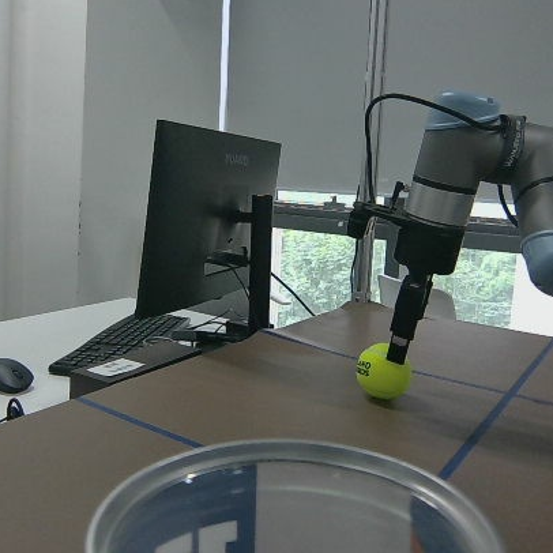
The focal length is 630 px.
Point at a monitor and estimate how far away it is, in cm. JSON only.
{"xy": [206, 249], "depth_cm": 114.5}
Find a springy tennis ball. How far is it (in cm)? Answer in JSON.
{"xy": [386, 379], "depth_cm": 77.0}
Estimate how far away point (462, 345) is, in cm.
105.9
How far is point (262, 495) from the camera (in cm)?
54.1
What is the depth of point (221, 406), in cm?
73.7
